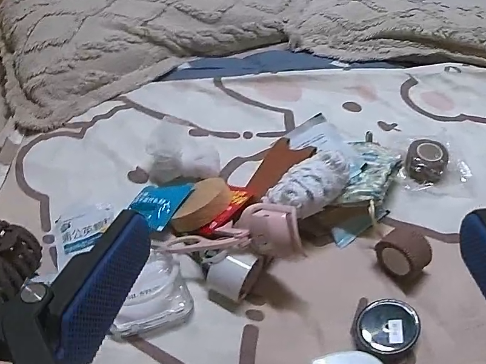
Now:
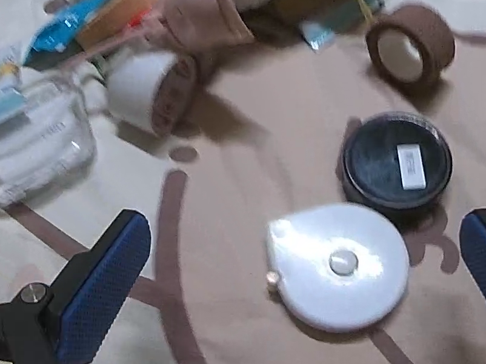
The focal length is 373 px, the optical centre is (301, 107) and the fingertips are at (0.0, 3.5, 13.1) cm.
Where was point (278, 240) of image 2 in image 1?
out of view
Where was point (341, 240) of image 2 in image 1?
out of view
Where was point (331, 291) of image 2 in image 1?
out of view
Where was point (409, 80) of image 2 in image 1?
[401, 274]
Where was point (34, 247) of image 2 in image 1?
out of view
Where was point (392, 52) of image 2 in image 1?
[391, 258]
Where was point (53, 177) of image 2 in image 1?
[164, 322]
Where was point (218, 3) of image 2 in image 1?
[290, 237]
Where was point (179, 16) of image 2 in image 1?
[262, 238]
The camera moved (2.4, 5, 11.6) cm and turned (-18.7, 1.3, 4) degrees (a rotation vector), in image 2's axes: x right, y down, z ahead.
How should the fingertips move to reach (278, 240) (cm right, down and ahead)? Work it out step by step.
Same point in image 1: out of view, so can't triangulate
Depth by eye ≈ 13.5 cm
Right of the camera ≈ -0.9 cm
Down from the camera ≈ 5.1 cm
From the fingertips = (right, down, depth) - fingertips = (-0.9, 5.1, 13.5) - (0.0, 3.5, 13.1) = (-0.9, 1.6, 0.4) cm
Would closing now pinch that exact spot? maybe
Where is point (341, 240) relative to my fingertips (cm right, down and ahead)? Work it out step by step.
Same point in image 1: out of view, so can't triangulate
Depth by eye ≈ 13.2 cm
Right of the camera ≈ 1.5 cm
Down from the camera ≈ 5.0 cm
From the fingertips = (right, down, depth) - fingertips = (1.5, 5.0, 13.2) - (0.0, 3.5, 13.1) = (1.5, 1.5, 0.1) cm
Would closing now pinch that exact spot? maybe
